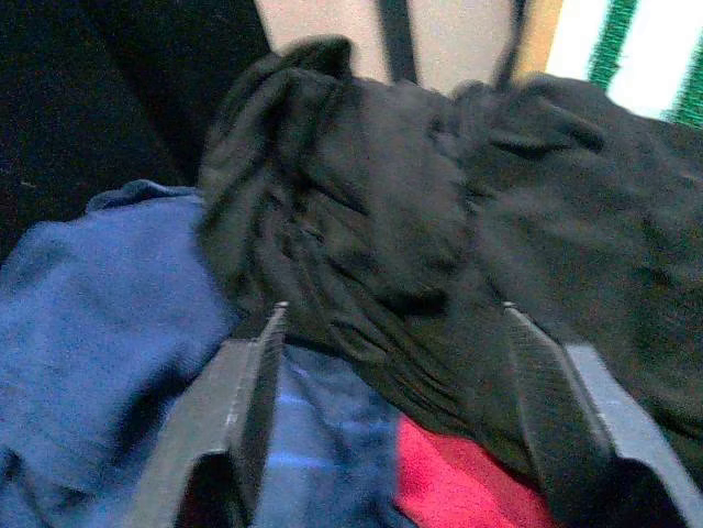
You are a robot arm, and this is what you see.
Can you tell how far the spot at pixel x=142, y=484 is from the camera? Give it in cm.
About 6.2 centimeters.
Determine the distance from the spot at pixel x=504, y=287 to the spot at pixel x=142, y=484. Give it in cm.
About 11.9 centimeters.
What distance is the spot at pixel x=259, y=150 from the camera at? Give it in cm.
About 18.3 centimeters.
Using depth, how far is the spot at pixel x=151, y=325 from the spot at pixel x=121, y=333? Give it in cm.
About 1.0 centimeters.
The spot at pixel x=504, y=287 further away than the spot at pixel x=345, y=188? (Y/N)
N.
